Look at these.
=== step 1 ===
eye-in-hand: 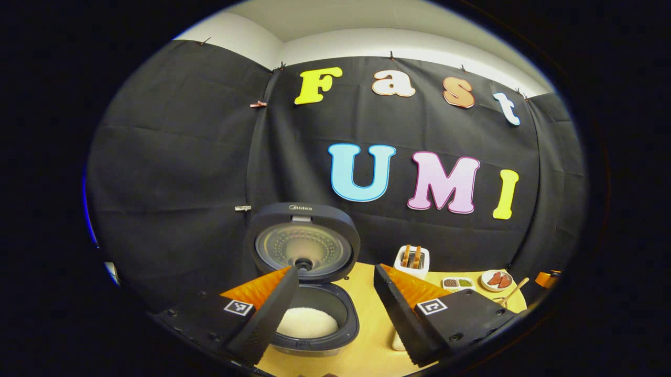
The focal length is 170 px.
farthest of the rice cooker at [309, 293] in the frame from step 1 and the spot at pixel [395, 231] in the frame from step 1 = The spot at pixel [395, 231] in the frame from step 1.
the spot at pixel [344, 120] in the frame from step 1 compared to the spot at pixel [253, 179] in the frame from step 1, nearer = The spot at pixel [344, 120] in the frame from step 1.
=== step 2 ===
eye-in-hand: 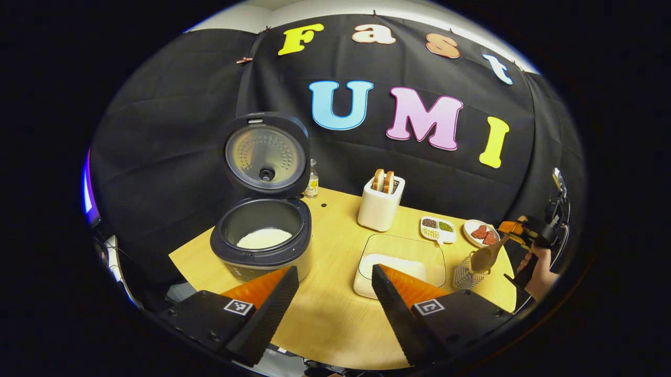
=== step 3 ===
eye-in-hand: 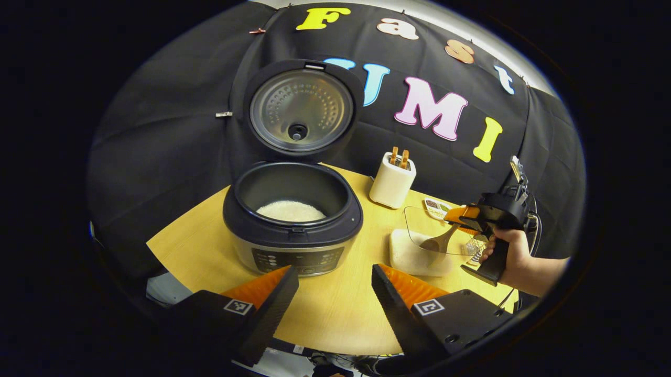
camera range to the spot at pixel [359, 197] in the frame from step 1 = 79.9 centimeters.
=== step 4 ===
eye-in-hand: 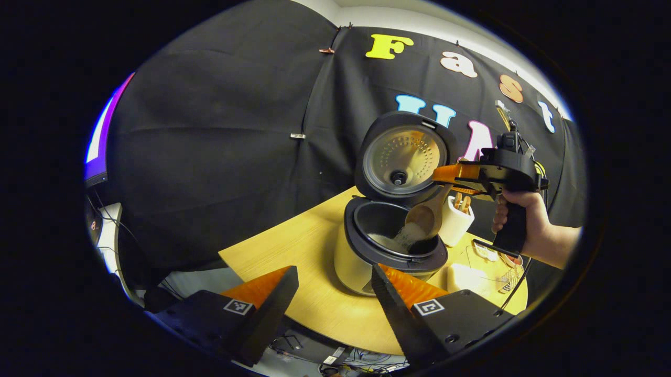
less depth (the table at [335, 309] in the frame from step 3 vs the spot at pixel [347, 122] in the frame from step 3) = The table at [335, 309] in the frame from step 3.
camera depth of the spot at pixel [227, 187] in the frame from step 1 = 80.1 centimeters.
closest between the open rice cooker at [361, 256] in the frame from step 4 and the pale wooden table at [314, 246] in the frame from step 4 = The open rice cooker.
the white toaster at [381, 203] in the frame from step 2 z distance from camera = 53.5 centimeters.
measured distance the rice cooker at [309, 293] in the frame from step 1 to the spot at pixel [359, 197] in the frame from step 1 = 54.8 centimeters.
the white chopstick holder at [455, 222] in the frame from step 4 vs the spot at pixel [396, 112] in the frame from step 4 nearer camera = The spot at pixel [396, 112] in the frame from step 4.
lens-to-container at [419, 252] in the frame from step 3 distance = 30.1 centimeters.
